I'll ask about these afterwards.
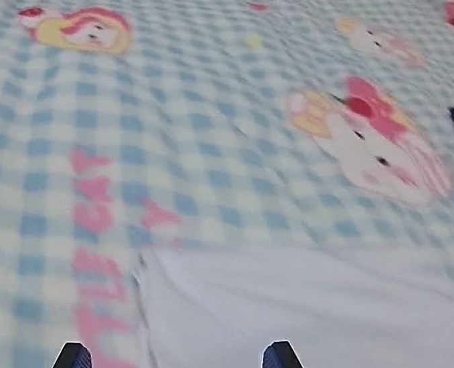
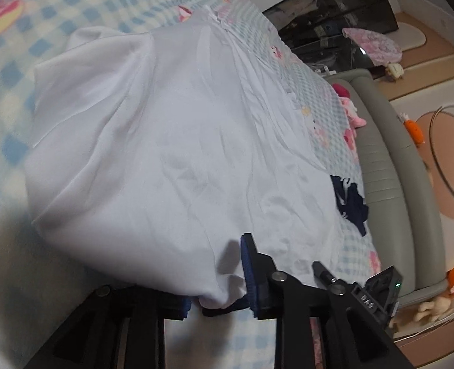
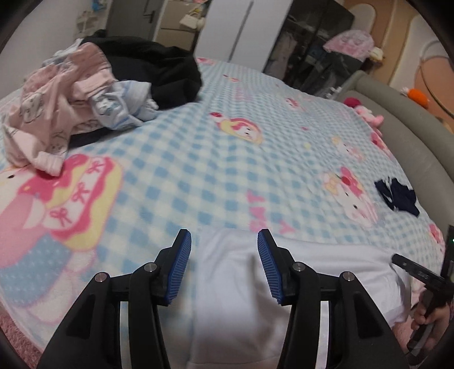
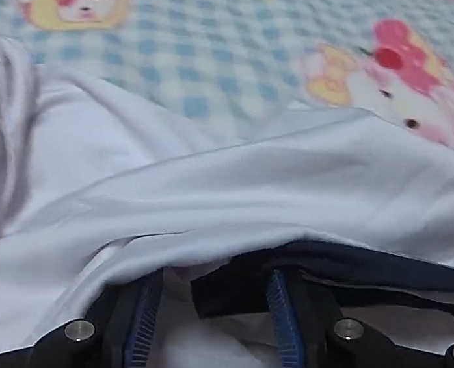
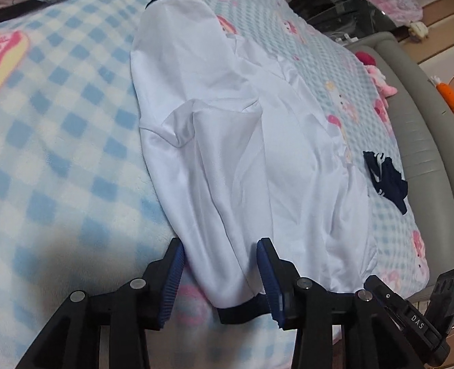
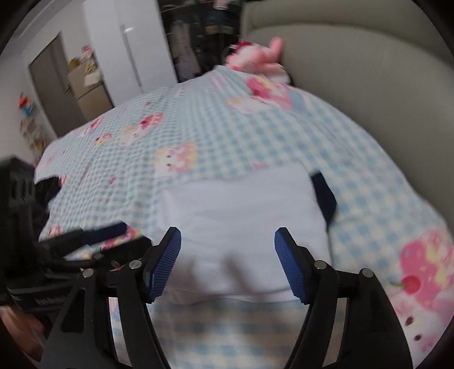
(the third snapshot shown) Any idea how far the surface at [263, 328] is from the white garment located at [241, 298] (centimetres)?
3.4

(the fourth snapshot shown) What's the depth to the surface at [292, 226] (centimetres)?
10.9

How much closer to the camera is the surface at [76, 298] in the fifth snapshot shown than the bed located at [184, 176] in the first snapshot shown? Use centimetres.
19.8

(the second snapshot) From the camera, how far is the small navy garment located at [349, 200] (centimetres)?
43.7

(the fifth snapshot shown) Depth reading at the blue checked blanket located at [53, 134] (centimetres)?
8.4

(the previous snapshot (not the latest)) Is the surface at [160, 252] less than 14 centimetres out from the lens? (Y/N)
Y.

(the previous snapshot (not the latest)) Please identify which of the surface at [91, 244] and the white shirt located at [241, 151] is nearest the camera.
surface at [91, 244]

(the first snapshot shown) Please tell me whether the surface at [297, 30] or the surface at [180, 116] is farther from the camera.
surface at [297, 30]

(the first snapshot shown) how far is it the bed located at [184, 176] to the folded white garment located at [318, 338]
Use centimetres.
13.0

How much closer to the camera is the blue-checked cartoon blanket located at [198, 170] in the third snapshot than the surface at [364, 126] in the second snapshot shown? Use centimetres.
68.1

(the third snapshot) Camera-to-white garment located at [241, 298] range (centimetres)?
12.0

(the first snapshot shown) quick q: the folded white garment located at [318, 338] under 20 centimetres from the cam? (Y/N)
Y.

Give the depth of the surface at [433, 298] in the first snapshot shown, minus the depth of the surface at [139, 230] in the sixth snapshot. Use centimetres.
-11.0

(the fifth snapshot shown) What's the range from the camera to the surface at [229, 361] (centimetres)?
11.2

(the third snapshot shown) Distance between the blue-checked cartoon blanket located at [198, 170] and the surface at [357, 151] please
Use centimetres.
66.7

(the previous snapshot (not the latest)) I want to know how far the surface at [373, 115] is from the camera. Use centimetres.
60.3

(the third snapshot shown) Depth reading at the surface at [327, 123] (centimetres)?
69.3

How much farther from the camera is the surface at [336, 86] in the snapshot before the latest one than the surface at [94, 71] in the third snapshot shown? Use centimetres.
42.9

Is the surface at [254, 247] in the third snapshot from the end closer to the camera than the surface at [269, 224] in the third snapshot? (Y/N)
Y.

